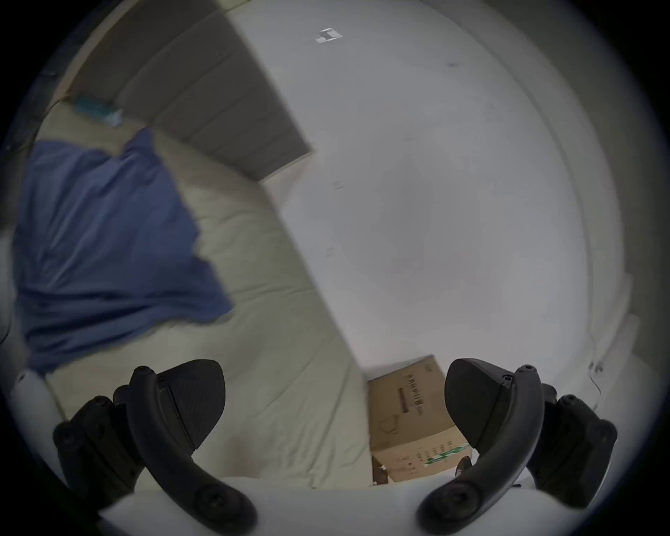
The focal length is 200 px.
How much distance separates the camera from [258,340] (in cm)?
43.1

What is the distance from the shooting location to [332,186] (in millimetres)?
1085

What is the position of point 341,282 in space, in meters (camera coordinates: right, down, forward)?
(0.038, 0.082, 1.171)

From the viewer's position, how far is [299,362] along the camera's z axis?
1.817ft

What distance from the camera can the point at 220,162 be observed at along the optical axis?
578 millimetres

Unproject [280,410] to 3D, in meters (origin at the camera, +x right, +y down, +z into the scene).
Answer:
(-0.125, 0.325, 0.368)

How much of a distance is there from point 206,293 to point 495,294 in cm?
154.0

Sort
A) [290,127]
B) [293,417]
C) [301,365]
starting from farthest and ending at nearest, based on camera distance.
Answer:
[290,127] > [301,365] > [293,417]

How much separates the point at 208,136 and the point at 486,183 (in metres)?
1.510

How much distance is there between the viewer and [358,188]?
1072mm

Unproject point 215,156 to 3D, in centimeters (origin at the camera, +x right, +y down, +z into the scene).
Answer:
(-43.0, -40.1, 55.2)

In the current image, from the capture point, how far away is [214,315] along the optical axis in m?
0.326

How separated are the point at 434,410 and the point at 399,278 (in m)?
0.767

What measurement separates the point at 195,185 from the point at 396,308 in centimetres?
115.6

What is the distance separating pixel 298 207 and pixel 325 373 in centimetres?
89.7

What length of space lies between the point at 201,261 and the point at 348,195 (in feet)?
2.991

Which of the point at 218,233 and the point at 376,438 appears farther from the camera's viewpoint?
the point at 376,438

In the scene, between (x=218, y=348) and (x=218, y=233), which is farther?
(x=218, y=233)

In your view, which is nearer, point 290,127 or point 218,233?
point 218,233

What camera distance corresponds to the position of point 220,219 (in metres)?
0.478

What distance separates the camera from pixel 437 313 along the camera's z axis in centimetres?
113.8

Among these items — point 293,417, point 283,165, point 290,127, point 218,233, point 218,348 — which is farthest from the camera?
point 283,165

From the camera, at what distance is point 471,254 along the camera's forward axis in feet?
3.457
